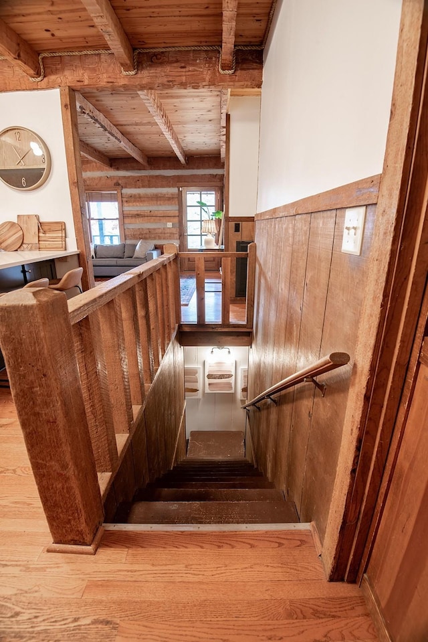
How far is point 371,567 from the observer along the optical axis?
3.02ft

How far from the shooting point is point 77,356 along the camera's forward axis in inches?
42.8

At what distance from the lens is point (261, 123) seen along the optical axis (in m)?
2.91

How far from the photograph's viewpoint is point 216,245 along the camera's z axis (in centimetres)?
656

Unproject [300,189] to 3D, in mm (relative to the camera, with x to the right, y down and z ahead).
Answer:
(434, -657, 1491)

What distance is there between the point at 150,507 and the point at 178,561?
436 mm

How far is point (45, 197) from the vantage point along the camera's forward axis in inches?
127

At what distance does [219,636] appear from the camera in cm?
86

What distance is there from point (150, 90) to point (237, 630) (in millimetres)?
3842

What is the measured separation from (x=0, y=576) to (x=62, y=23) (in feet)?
11.6

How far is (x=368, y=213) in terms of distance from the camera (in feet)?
2.64

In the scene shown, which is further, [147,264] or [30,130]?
[30,130]

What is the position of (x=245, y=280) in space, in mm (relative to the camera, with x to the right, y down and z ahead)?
(472, -607, 4426)

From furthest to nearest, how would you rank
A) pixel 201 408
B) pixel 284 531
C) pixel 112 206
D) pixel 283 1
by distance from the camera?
pixel 112 206 → pixel 201 408 → pixel 283 1 → pixel 284 531

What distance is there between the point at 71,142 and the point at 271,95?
203cm

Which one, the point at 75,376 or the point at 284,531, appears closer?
the point at 75,376

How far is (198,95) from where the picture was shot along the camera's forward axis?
3.70 metres

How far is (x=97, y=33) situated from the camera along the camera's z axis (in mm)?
2512

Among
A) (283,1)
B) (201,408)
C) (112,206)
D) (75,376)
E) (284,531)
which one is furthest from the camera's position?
(112,206)

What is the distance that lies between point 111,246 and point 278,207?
5.99m

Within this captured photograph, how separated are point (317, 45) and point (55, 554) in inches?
86.4

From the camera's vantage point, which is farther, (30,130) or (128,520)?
(30,130)

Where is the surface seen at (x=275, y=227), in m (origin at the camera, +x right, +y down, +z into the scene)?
(0.44, -0.66, 2.11)
